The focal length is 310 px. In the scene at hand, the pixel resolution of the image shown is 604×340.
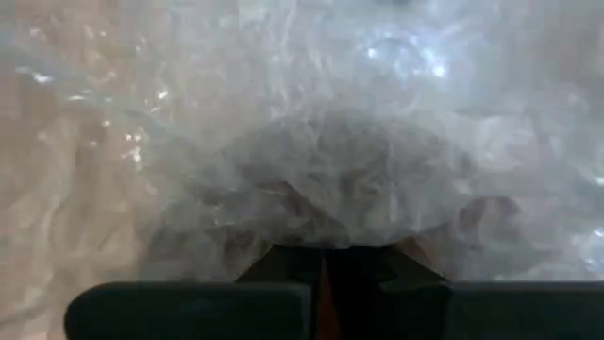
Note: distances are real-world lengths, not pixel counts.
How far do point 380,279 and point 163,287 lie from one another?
0.040 metres

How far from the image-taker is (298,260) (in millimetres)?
66

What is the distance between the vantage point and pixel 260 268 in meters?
0.063

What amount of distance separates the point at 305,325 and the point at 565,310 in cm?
3.1

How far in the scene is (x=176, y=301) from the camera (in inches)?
1.38

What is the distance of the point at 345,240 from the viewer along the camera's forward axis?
0.080 metres

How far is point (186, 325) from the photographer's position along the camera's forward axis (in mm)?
36

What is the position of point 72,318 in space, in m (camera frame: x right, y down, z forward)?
(-0.027, 0.017, 0.036)

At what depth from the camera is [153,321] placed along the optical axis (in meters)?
0.036

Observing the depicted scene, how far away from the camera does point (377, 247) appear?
73mm

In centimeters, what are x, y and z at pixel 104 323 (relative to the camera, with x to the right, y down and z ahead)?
(-2.4, 1.8, 3.6)

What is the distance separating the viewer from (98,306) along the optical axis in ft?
0.116

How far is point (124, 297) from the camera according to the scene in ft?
0.114

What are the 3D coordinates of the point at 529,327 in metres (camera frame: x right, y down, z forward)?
(0.028, 0.019, 0.037)
